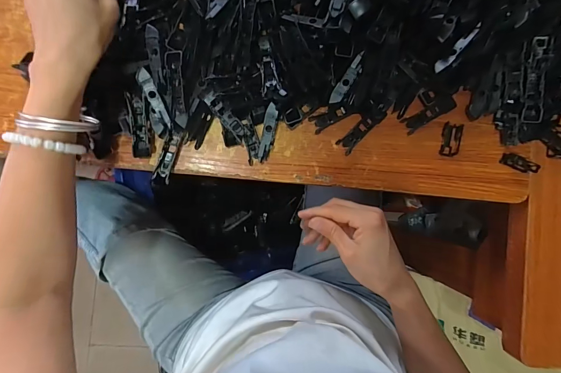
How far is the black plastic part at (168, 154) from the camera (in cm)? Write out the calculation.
Opposite edges: (183, 132), (165, 182)
Physical span ≈ 6.0 cm
Span in pixels = √((183 − 165)² + (182 − 132)²) = 53 px
Focal length ≈ 330 px
Depth = focal length × physical span ÷ span in pixels = 330 × 6.0 ÷ 53 = 37.4 cm
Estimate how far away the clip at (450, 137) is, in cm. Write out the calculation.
Opposite edges: (454, 123), (448, 157)
Physical span ≈ 4.2 cm
Span in pixels = √((454 − 448)² + (157 − 123)²) = 35 px
Depth = focal length × physical span ÷ span in pixels = 330 × 4.2 ÷ 35 = 39.6 cm
